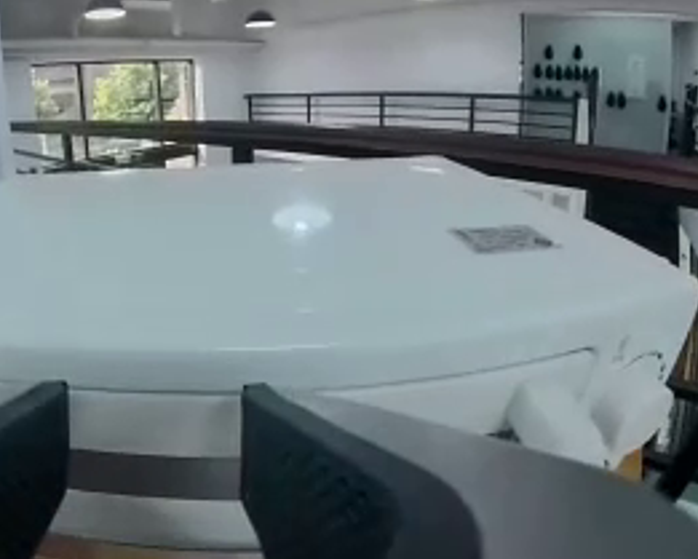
Please give distance of the spot at pixel <159, 373> from the spot at pixel <97, 391>. Give it in centimetres. Round it. Answer in a sentence.

The segment joining the spot at pixel <159, 373> and the spot at pixel <97, 391> has a length of 2 cm.

Compute the depth of the spot at pixel <445, 46> in camera coordinates. Give it in centimetres. Round it. Answer in a sentence.

The spot at pixel <445, 46> is at a depth of 547 cm.

What's the distance from my viewpoint to the spot at pixel <391, 394>? Give it in centimetres. Round it. Answer in a sentence.

The spot at pixel <391, 394> appears at a camera distance of 15 cm.

Camera-to-spot at pixel <159, 373> range? Give it in centimetres. Round it. Answer in a sentence.

Measured from the camera, the spot at pixel <159, 373> is 12 cm away.

